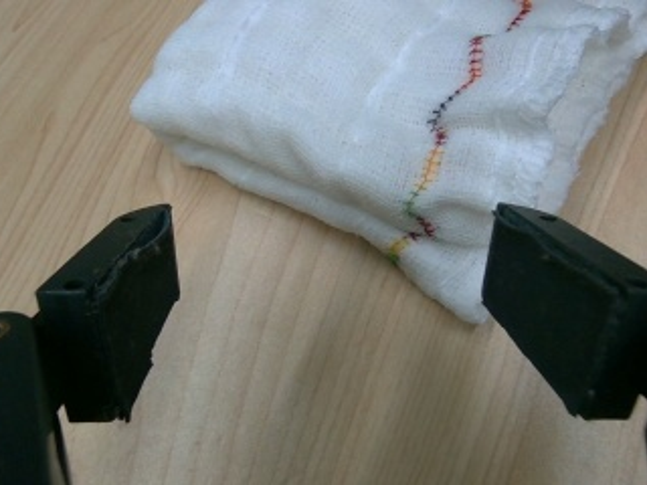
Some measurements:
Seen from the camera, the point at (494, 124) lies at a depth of 0.116m.
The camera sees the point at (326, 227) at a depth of 0.150m.
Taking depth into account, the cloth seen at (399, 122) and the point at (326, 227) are 0.043m apart.
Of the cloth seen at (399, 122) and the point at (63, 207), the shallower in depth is the cloth seen at (399, 122).
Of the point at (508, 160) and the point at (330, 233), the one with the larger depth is the point at (330, 233).
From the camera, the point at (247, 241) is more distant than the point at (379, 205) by 0.028m.
